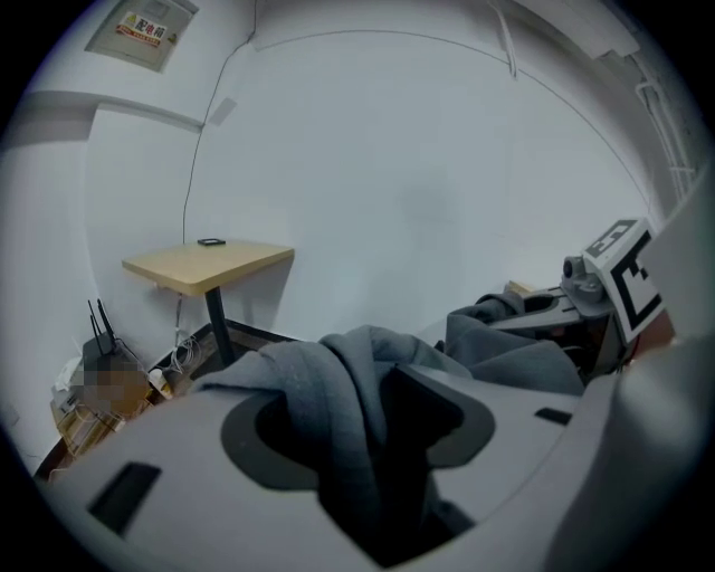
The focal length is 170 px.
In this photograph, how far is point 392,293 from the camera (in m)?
0.861

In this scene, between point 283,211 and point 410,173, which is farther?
point 283,211

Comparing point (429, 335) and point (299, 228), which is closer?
point (299, 228)

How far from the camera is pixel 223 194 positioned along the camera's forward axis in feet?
2.483

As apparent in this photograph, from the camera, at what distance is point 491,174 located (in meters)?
0.594

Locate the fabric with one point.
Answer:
[335,391]

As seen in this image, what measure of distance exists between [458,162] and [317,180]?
0.663 metres

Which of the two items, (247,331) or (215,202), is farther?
(247,331)

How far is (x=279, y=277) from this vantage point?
90.2 centimetres

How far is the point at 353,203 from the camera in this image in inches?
28.80

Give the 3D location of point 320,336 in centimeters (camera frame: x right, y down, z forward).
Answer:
(-23.8, 31.5, 100.1)

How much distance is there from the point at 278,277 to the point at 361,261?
0.480m

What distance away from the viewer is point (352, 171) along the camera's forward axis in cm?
67.8

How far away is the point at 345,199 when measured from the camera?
72.7 centimetres

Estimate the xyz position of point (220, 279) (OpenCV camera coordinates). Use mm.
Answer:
(-363, -16, 370)

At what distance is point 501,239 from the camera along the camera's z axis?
2.276ft

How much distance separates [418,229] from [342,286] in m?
0.473

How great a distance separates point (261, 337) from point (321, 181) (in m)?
1.037
